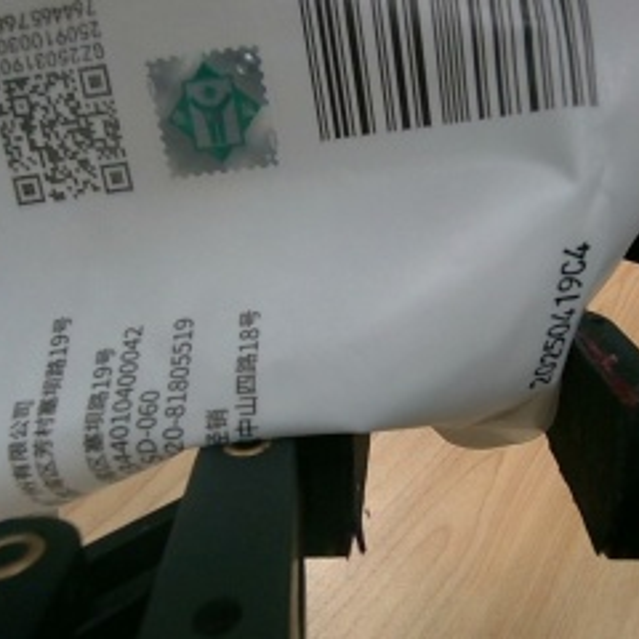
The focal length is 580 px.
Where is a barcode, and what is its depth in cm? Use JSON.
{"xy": [419, 62], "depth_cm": 6.6}
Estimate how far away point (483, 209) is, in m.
0.07
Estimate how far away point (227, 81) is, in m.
0.07
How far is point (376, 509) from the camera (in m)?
0.22
